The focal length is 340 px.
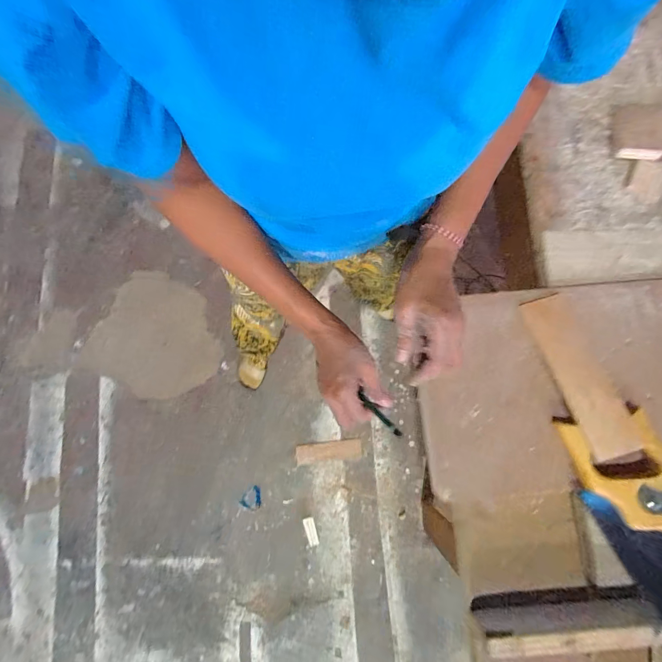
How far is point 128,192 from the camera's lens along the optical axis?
1328 mm

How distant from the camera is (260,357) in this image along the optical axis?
1122 millimetres

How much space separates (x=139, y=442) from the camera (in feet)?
3.846

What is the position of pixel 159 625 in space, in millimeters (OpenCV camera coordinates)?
(-523, 900, 1054)

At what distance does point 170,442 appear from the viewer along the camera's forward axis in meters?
1.171

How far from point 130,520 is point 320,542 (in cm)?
62.5

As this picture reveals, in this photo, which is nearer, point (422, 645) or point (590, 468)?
point (590, 468)

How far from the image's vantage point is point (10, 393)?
121.4cm

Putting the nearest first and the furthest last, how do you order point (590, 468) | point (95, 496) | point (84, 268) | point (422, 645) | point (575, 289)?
point (590, 468)
point (575, 289)
point (422, 645)
point (95, 496)
point (84, 268)

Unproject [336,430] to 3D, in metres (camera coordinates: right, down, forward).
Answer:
(0.017, 0.333, 1.155)

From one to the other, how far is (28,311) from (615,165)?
5.658ft

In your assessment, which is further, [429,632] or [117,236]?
[117,236]

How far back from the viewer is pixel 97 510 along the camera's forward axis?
113.3cm

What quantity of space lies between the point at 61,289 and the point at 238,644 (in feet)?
4.386

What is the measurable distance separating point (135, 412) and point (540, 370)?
1244mm

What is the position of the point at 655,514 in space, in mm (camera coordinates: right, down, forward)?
(316, 178, 336)

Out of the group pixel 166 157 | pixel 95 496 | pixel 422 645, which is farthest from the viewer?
pixel 95 496

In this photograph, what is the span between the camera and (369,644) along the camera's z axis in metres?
1.027

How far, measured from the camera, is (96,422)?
3.894 feet

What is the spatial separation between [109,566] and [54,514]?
253mm

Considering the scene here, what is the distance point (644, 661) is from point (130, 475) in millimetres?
1293

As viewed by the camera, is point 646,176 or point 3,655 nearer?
point 646,176

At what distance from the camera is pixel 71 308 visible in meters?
1.287
